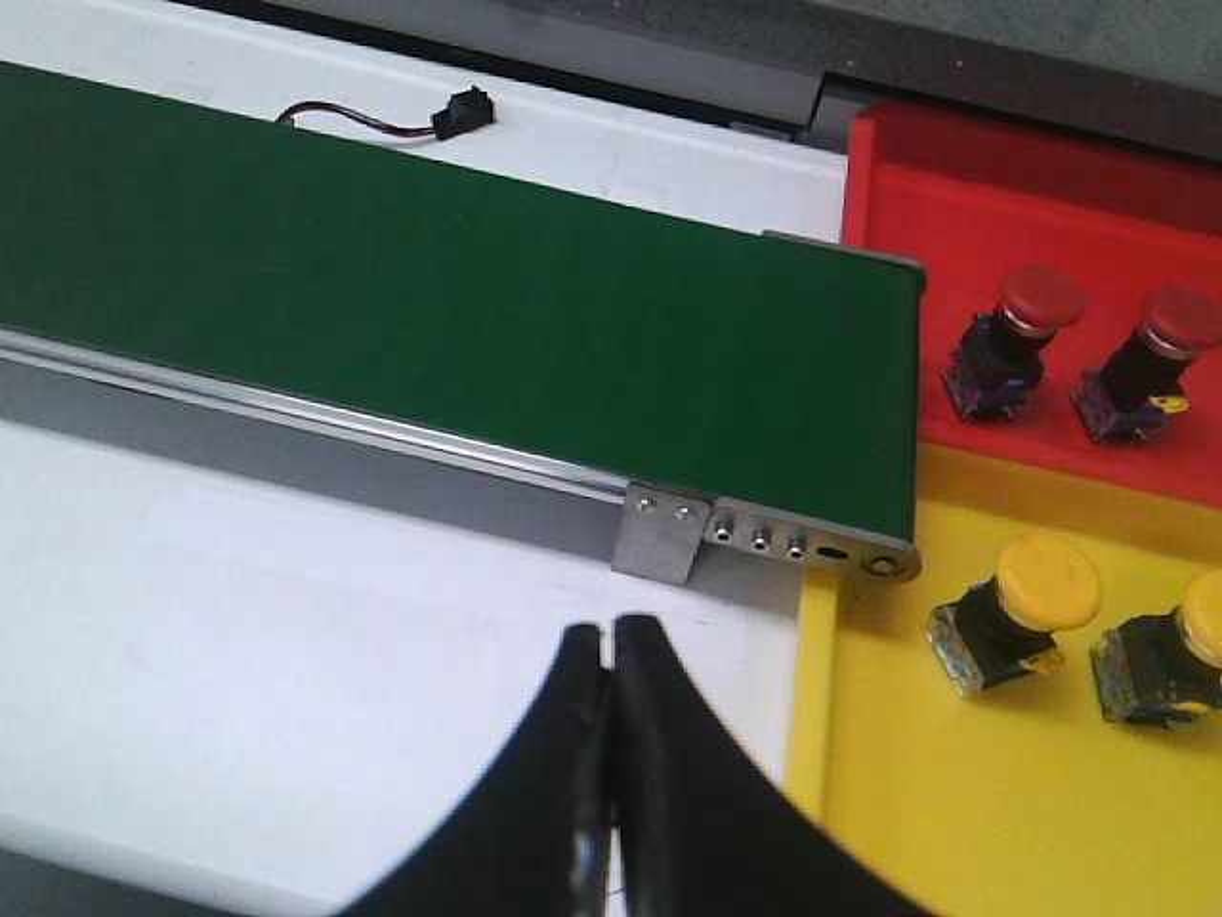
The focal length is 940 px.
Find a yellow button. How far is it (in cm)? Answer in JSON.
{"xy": [1051, 587], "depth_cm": 34.4}
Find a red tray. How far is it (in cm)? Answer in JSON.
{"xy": [969, 195], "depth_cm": 58.1}
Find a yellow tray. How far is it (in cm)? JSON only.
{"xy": [1003, 803], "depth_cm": 36.9}
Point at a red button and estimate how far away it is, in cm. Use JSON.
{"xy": [1180, 316], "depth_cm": 42.4}
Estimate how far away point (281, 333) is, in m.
0.380
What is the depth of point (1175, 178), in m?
0.561
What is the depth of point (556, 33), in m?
0.581
